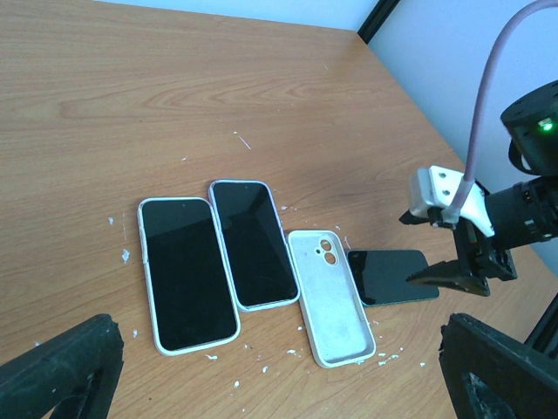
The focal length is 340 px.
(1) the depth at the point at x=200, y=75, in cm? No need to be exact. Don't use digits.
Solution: forty-nine centimetres
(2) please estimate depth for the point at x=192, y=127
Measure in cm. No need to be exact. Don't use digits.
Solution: forty-three centimetres
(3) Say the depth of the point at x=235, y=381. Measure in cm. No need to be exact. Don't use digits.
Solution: thirty centimetres
